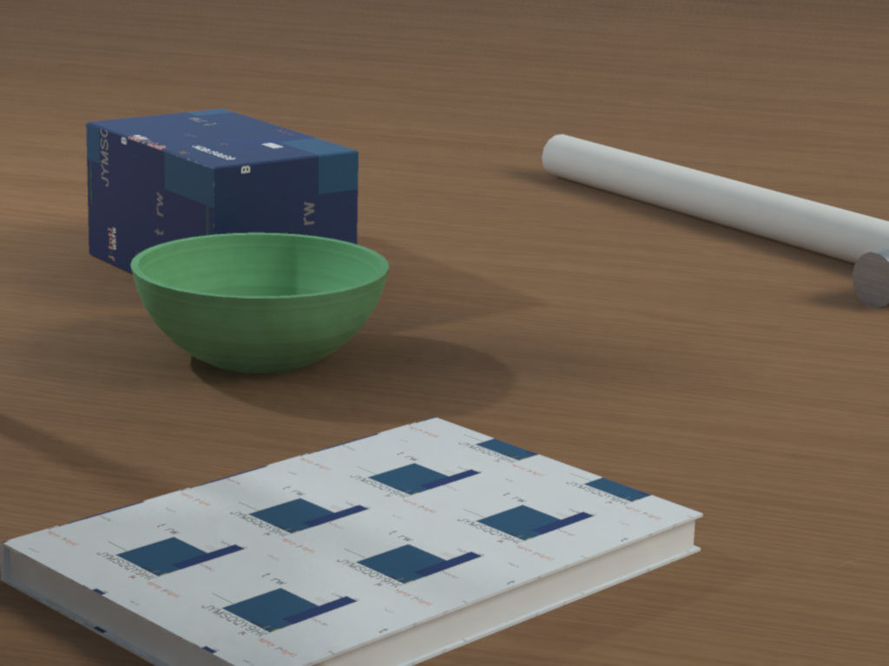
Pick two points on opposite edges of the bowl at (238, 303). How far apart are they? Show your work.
Physical size ≈ 9.5 cm
Edge pixels: (143, 303), (377, 303)
Size in the image = 377 - 143 = 234 px
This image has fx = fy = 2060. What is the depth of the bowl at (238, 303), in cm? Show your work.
Depth = focal length * physical size / size in the image = 2060 * 9.5 / 234 = 83.6 cm
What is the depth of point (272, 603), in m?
0.595
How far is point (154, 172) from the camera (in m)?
0.954
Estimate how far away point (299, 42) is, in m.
1.706
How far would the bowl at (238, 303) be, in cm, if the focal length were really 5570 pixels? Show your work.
Depth = focal length * physical size / size in the image = 5570 * 9.5 / 234 = 226.1 cm
